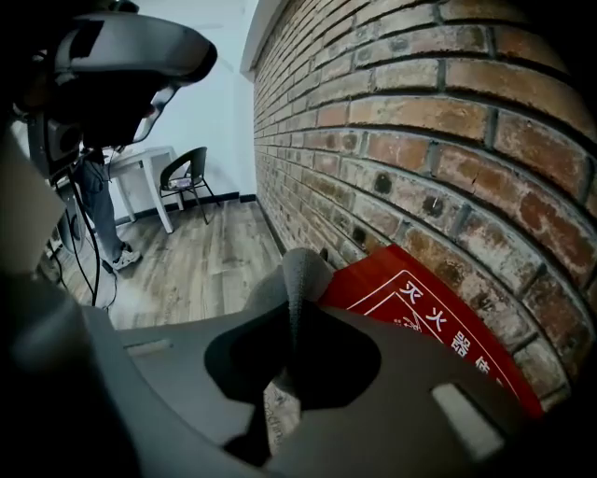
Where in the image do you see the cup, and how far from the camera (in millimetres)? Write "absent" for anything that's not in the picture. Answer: absent
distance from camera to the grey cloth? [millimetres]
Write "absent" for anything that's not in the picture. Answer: about 102 mm
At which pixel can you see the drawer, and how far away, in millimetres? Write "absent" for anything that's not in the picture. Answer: absent
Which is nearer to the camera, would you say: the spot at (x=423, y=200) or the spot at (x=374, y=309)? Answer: the spot at (x=374, y=309)
